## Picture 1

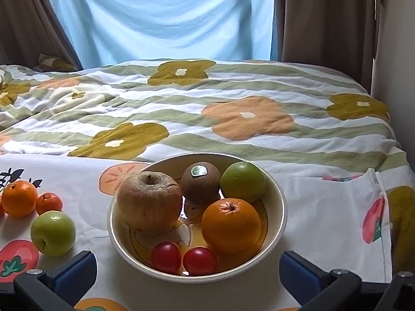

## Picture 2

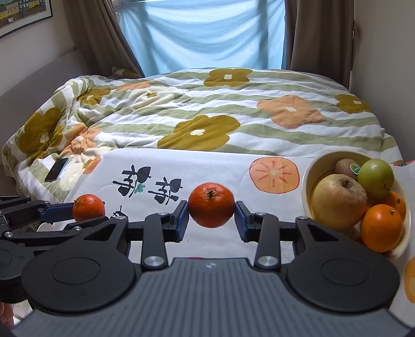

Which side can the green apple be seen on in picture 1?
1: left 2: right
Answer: 1
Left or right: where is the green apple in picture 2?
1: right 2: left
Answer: 1
